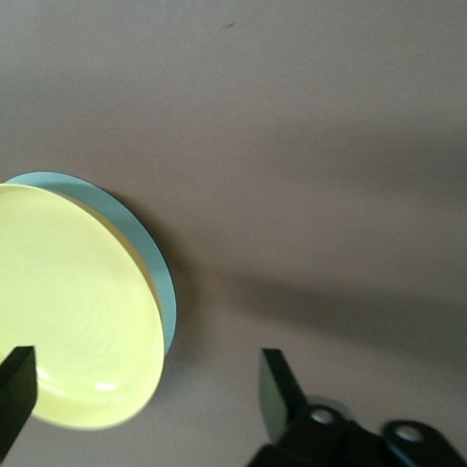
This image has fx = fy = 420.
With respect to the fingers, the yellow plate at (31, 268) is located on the left.
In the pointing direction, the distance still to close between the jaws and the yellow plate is 13.4 centimeters.
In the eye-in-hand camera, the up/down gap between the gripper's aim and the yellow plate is 0.3 centimeters up.
